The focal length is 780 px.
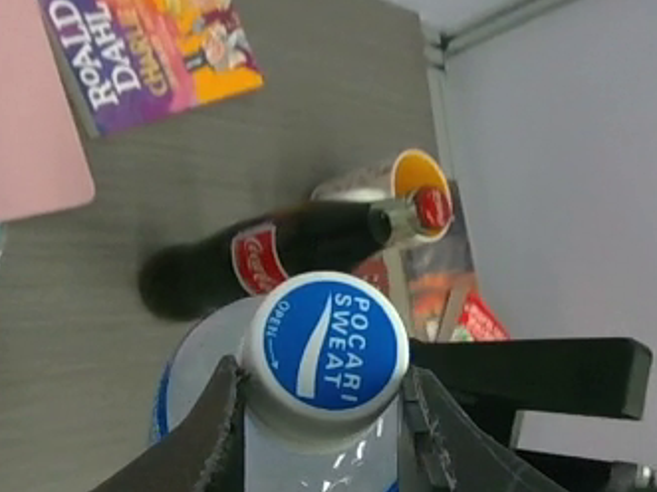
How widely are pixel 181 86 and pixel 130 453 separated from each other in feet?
1.035

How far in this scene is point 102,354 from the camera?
1.970 ft

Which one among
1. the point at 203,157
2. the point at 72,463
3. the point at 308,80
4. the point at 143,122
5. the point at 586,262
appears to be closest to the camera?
the point at 72,463

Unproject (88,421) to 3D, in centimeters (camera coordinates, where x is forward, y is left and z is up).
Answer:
(58.1, 17.9, -13.1)

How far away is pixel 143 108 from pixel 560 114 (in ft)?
1.769

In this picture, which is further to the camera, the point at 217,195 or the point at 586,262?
the point at 586,262

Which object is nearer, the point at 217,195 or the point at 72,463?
the point at 72,463

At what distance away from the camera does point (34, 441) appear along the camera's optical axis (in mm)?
550

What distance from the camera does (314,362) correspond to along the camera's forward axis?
0.434 feet

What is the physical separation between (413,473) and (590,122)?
0.907m

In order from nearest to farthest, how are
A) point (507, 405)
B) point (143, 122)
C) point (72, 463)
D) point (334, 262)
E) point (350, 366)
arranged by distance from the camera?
point (350, 366), point (507, 405), point (334, 262), point (72, 463), point (143, 122)

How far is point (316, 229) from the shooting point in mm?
510

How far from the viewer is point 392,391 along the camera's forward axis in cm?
13.2

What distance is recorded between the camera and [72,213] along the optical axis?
609mm

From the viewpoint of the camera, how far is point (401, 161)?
2.406ft

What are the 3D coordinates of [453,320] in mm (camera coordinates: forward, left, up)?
(864, -140, -83)

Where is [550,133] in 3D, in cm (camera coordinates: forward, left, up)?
(97.3, -27.9, 14.0)

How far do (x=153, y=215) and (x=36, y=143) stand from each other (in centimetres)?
11.2

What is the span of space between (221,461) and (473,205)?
985mm

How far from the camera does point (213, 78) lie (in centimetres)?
72.2

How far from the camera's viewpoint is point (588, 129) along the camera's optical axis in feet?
3.077

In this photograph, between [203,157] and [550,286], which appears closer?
[203,157]

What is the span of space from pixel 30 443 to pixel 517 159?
2.271ft
